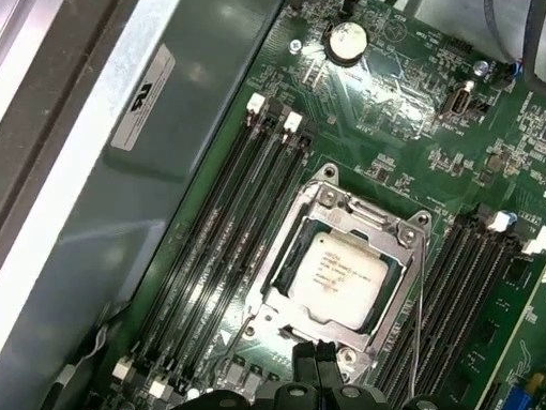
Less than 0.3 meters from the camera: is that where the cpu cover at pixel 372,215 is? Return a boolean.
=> true
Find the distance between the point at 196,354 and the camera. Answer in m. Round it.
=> 0.22 meters
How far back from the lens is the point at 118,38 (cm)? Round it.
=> 8 centimeters
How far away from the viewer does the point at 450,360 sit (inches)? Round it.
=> 9 inches
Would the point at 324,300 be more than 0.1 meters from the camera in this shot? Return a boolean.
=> true
